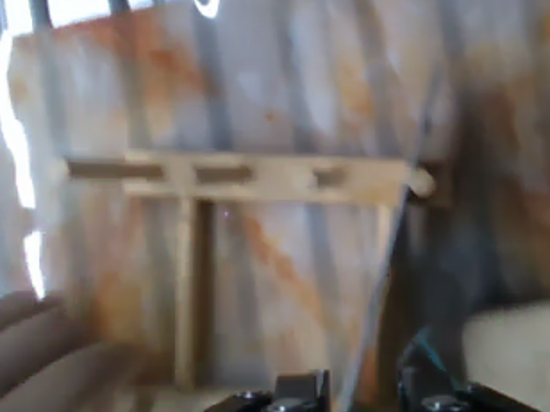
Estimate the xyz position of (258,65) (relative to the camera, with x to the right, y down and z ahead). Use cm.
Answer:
(-0.8, -6.9, 39.7)

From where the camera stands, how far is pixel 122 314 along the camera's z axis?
0.41 m

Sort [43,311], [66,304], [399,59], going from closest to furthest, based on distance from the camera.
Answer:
[43,311], [399,59], [66,304]

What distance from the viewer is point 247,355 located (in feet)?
1.32

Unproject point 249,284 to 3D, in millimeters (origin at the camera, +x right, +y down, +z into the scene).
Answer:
(-12, 38, 402)

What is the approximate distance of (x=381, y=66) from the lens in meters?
0.39

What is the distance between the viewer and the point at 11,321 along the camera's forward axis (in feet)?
1.13

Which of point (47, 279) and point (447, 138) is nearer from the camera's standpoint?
point (447, 138)

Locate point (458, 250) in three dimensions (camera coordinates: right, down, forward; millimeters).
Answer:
(88, 22, 382)

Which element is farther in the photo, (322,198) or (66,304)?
(66,304)

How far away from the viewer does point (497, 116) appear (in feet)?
1.23

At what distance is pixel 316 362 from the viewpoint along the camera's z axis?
39.7cm

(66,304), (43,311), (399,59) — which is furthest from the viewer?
(66,304)

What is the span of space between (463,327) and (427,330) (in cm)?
1.8

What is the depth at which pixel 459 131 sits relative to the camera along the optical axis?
380mm

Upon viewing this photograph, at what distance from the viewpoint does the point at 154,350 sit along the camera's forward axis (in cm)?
41.1

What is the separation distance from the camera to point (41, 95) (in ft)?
1.37

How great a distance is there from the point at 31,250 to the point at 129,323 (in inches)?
2.41

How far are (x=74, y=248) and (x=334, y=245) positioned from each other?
129mm

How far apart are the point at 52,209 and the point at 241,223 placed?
0.10 meters

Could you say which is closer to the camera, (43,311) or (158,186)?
(43,311)

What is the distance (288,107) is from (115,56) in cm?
9.0

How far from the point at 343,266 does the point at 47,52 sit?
0.18 m
